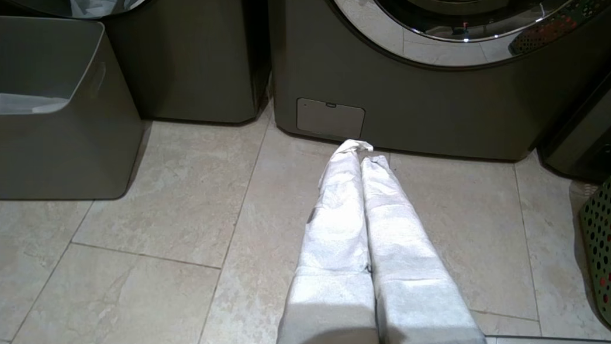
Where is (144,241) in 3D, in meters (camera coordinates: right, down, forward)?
(-0.343, 0.147, 0.824)

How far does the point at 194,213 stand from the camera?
867 mm

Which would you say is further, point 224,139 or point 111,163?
point 224,139

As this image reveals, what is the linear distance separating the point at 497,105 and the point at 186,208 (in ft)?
2.380

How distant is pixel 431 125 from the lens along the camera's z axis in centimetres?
88.2

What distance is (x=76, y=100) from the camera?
0.664m

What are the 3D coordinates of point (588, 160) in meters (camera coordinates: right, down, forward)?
(0.684, -0.029, 0.885)

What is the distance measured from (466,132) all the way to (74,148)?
0.826 m

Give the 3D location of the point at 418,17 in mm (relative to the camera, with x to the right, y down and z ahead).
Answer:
(210, -288, 706)

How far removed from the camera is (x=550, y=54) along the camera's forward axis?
702mm

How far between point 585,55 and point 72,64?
1.036 meters

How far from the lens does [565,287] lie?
2.568 ft

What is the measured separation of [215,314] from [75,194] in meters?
0.412

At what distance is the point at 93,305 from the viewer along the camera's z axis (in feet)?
2.436

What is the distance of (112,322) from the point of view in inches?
28.57

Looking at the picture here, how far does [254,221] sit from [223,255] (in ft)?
0.337

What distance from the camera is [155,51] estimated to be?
2.716 feet

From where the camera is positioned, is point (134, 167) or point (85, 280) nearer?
point (85, 280)

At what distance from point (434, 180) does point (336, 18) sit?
46.7cm

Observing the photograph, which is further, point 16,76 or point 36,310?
point 16,76

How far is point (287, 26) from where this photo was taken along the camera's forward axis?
2.429 feet
